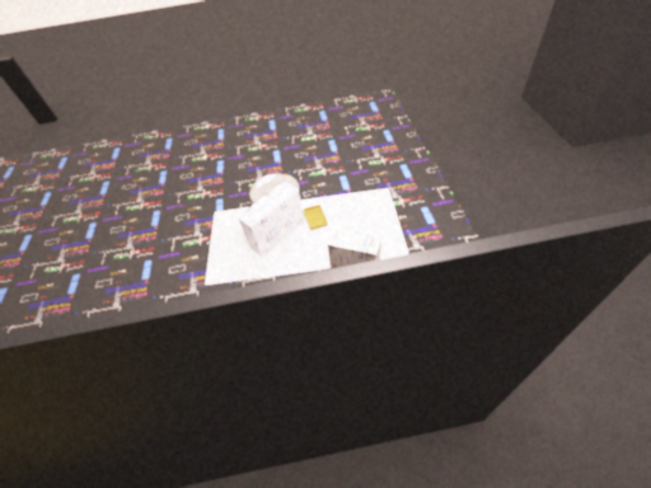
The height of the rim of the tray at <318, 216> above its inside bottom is 0.008 m.
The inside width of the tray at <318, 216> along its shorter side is 0.049 m.
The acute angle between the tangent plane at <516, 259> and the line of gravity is 0 degrees.
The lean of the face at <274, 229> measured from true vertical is 0 degrees.
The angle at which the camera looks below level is 51 degrees.
